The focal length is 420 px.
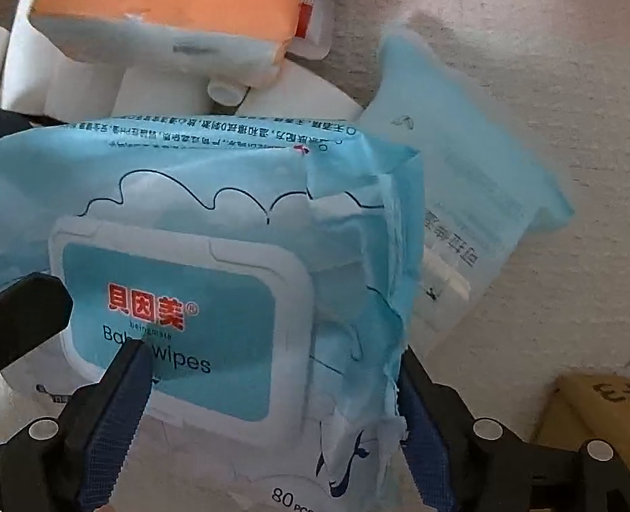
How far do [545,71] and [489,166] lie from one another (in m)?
0.056

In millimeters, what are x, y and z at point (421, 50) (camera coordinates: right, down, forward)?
(46, -83, 154)

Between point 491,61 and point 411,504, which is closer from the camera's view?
point 491,61

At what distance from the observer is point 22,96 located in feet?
0.517

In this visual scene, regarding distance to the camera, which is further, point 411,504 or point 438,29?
point 411,504

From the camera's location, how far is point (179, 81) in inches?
6.12

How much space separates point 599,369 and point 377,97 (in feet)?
0.584

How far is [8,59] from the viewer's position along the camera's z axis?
154mm

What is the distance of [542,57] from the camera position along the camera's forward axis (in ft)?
0.494

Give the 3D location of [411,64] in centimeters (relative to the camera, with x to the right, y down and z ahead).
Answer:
(4.1, -7.6, 15.3)

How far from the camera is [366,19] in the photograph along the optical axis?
160 mm

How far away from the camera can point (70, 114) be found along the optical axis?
15.9cm

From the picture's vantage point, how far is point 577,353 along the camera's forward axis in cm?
18.0

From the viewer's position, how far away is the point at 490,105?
0.160 metres

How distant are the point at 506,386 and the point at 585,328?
50mm

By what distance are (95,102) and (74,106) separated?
11 millimetres

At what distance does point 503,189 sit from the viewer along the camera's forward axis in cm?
15.5

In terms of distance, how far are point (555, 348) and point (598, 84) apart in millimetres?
126

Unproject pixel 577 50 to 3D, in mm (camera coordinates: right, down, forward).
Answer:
(122, -89, 146)

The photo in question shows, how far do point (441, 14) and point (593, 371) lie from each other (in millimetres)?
189

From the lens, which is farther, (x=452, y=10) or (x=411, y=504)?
(x=411, y=504)
